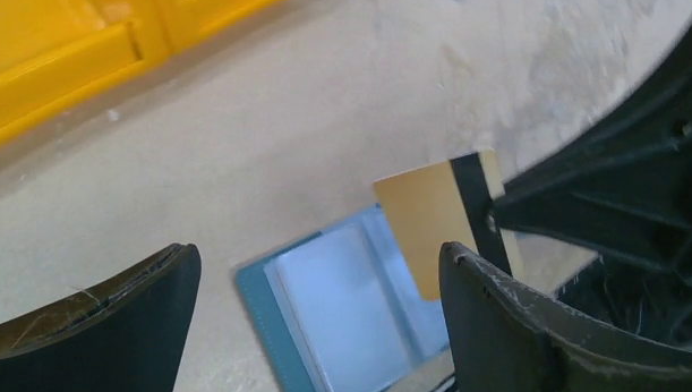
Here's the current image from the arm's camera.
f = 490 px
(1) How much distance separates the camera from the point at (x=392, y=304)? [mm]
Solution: roughly 303 millimetres
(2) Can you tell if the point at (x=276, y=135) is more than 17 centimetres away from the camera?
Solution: yes
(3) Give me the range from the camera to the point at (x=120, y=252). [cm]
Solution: roughly 25.1 centimetres
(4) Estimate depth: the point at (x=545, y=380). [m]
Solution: roughly 0.075 metres
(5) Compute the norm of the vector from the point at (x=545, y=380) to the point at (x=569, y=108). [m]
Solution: roughly 0.390 metres
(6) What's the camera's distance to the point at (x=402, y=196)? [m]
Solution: roughly 0.216 metres
